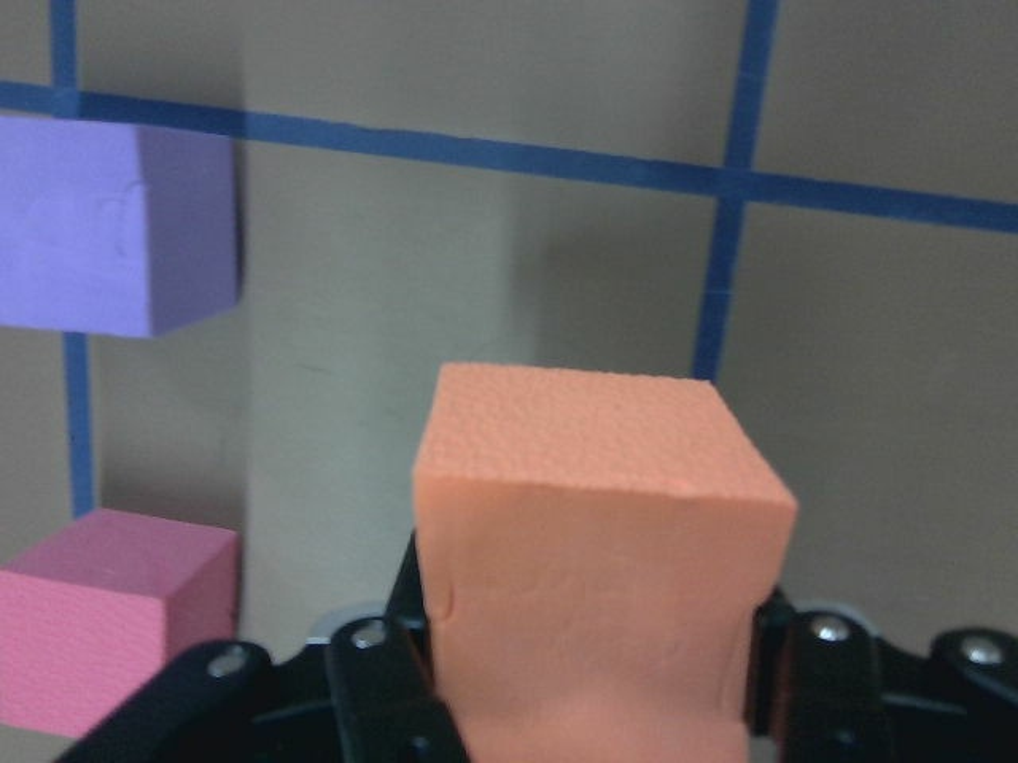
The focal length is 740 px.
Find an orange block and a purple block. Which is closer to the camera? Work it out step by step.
Orange block: at (606, 520), depth ≈ 11.3 cm
Purple block: at (118, 215), depth ≈ 21.6 cm
Compare the depths: 11.3 < 21.6
Answer: orange block
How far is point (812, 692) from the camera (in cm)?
8.9
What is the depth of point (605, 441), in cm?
12.6
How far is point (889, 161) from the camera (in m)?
0.251
